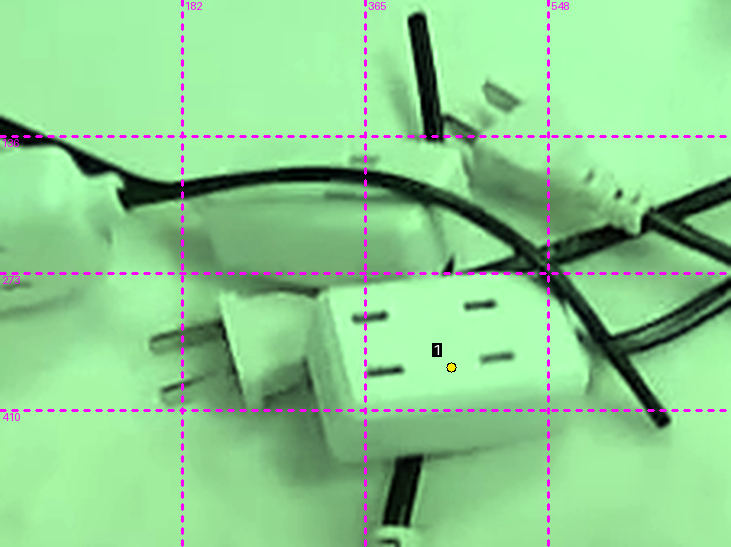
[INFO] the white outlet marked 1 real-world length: 5 centimeters.
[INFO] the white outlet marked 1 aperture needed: 3 centimeters.
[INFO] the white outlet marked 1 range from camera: 26 centimeters.
